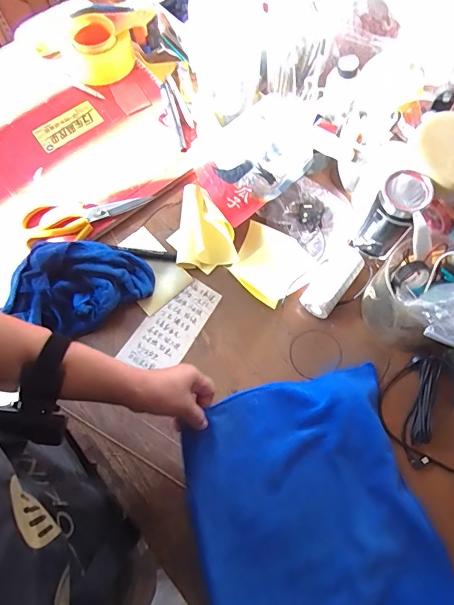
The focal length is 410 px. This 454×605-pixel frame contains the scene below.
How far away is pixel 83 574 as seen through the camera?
358 millimetres

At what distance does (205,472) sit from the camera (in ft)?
1.664

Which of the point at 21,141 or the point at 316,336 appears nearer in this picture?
the point at 316,336

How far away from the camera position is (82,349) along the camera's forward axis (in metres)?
0.402

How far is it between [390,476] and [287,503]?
0.435 ft

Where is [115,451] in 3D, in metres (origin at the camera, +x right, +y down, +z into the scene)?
(-0.148, 0.197, 0.538)

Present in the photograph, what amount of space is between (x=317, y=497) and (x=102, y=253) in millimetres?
437

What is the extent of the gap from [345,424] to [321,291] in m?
0.185

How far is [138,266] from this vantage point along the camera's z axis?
1.983 feet

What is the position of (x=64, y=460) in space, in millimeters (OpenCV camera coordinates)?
(-192, 186, 479)

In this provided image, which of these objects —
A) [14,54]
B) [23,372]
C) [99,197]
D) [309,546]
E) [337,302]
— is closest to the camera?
[23,372]

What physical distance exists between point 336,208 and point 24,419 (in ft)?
1.707

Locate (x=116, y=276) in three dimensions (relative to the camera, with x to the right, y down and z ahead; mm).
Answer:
(-160, -38, 589)

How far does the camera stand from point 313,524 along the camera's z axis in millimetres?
501

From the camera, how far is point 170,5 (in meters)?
0.709

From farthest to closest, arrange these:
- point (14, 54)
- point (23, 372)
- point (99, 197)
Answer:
point (14, 54) > point (99, 197) > point (23, 372)

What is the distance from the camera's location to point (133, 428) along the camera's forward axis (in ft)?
1.794

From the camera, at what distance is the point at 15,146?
27.05 inches

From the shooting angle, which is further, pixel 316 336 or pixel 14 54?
pixel 14 54

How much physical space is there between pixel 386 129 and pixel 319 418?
1.314 ft

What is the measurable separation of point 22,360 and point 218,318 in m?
0.293

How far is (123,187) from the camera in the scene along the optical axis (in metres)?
0.664

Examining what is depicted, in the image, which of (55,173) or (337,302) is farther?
(55,173)
